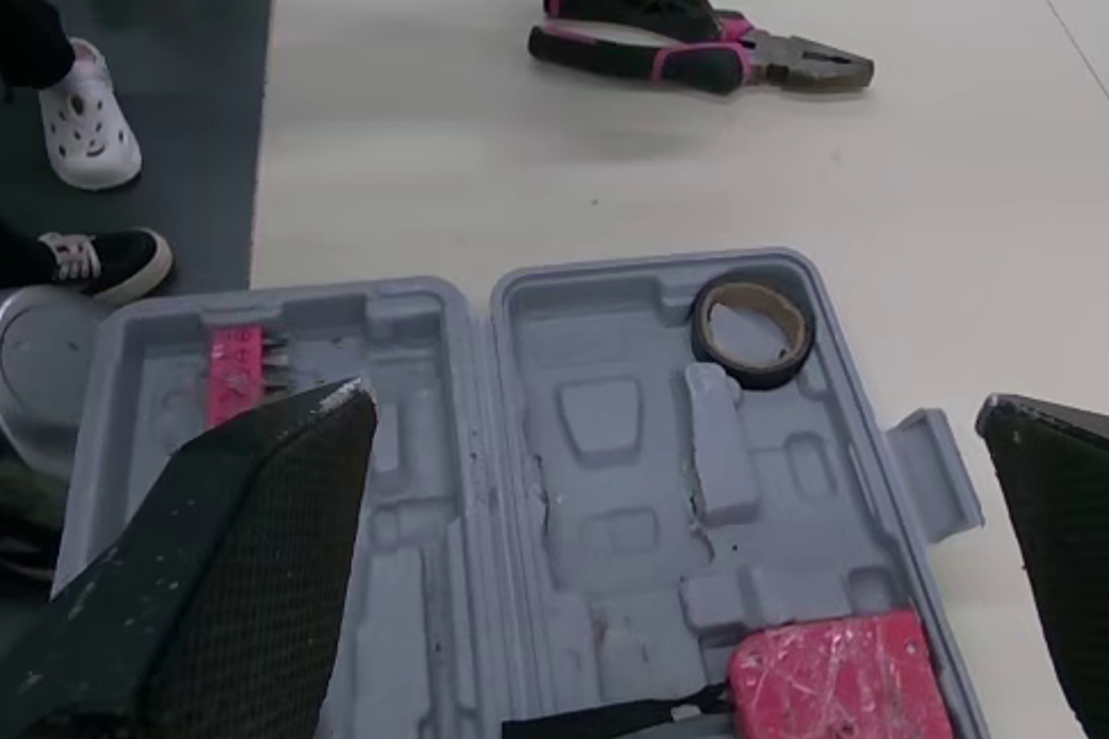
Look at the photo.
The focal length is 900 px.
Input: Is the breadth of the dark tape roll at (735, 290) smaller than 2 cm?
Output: no
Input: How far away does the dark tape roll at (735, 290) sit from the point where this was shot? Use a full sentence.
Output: From the viewpoint of this photo, the dark tape roll at (735, 290) is 32.5 cm away.
